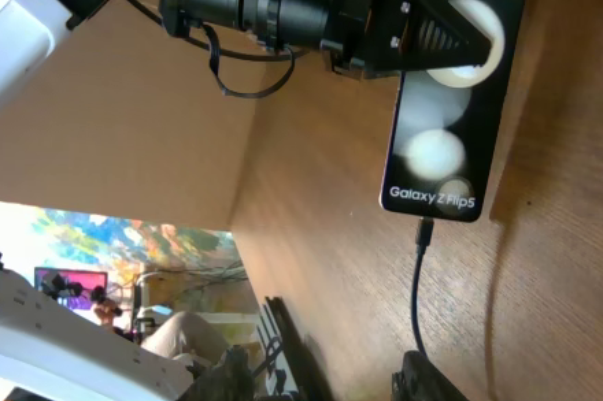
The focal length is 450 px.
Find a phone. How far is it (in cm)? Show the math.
Position in the image: (451, 99)
Edge pixels: (401, 82), (503, 101)
Size in pixels = sqrt((503 - 401)**2 + (101 - 82)**2) = 104 px
Actual size ~ 6.8 cm
Distance from the camera = focal length * actual size / size in pixels = 450 * 6.8 / 104 = 29.4 cm
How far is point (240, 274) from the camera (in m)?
2.77
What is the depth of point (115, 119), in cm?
81.0
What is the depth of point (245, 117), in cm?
90.3
